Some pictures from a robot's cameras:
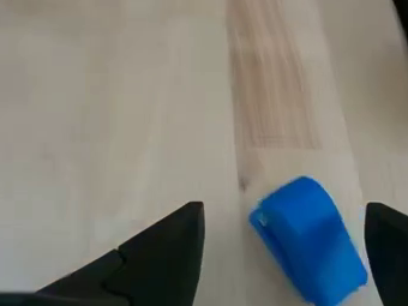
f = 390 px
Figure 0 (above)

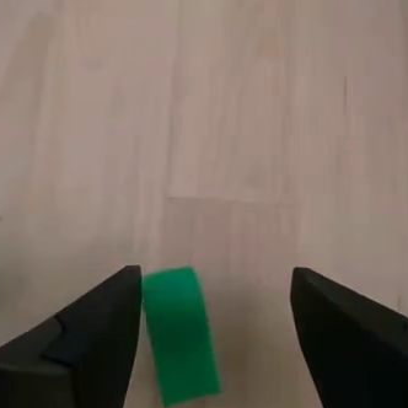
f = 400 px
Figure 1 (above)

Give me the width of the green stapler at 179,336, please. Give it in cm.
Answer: 1.7 centimetres.
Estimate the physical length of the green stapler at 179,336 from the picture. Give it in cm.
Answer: 3.7 centimetres.
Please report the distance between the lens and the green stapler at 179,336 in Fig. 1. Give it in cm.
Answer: 11.1 centimetres.
